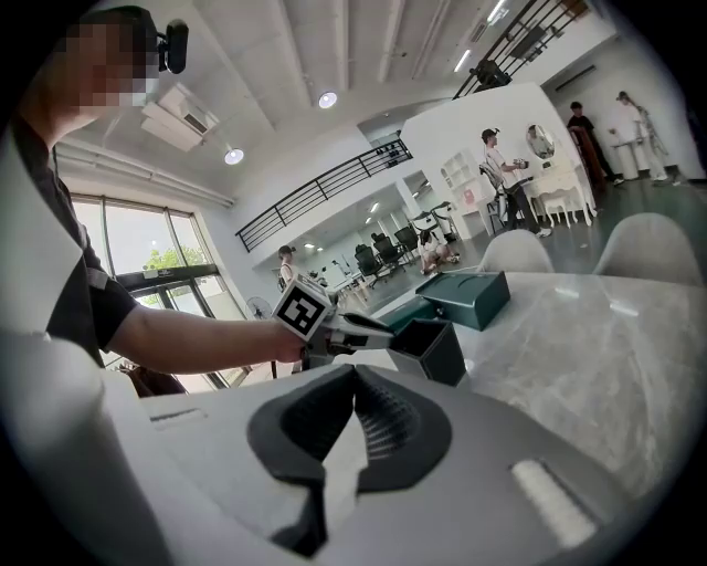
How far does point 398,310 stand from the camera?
19.05 inches

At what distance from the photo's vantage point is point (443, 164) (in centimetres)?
338.9

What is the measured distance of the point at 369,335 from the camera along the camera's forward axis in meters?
0.255

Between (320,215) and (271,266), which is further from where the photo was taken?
(271,266)

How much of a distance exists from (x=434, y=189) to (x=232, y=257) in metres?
6.265

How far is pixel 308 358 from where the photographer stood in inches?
9.60

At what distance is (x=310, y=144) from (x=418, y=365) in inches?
249.27

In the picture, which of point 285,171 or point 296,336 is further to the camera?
point 285,171

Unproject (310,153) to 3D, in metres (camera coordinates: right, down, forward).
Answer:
(-1.395, -4.081, 4.432)

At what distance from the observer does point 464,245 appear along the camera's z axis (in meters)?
3.363

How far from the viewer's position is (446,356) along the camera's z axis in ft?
0.776

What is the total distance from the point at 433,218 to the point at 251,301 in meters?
5.358

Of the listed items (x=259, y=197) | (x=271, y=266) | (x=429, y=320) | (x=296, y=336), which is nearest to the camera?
(x=296, y=336)

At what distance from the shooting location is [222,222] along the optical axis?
418.6 centimetres

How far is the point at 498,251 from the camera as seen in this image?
0.601 m

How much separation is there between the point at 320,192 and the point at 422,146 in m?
3.252

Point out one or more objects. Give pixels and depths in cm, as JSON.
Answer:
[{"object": "holder", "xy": [433, 348], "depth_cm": 22.3}]

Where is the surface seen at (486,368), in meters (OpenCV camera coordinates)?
(0.245, 0.162, 0.241)
